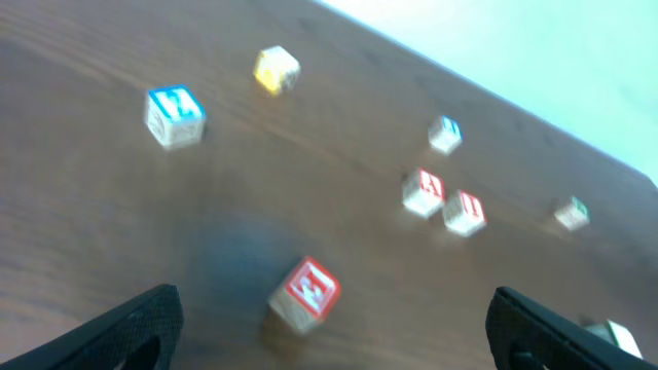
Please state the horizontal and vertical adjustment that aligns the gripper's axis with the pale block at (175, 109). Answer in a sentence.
Getting the TCP in line with the pale block at (175, 109) takes 111 millimeters left and 16 millimeters up.
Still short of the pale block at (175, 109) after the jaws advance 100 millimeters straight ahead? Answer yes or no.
Yes.
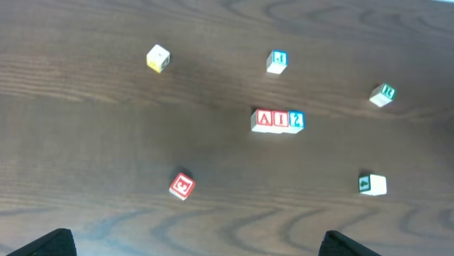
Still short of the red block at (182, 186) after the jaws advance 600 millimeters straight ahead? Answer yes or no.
No.
